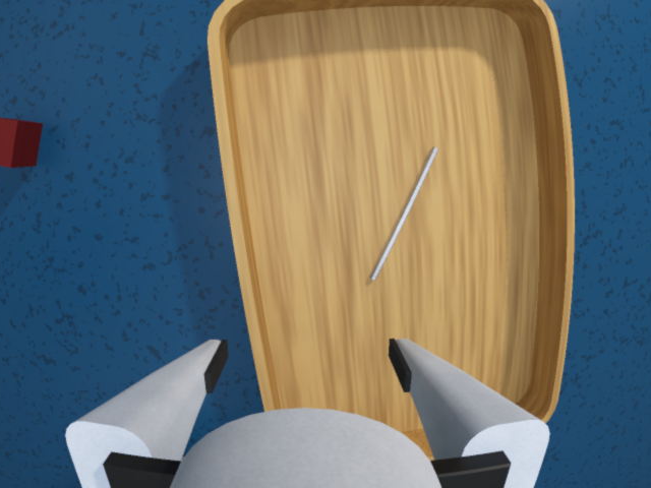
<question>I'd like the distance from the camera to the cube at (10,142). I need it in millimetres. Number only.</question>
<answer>183</answer>
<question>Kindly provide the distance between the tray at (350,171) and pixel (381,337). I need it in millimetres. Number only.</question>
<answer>103</answer>
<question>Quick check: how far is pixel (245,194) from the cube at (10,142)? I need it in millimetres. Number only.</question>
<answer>146</answer>
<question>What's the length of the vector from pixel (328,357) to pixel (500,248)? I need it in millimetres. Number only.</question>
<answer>129</answer>
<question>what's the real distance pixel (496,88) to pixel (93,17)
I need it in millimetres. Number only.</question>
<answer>252</answer>
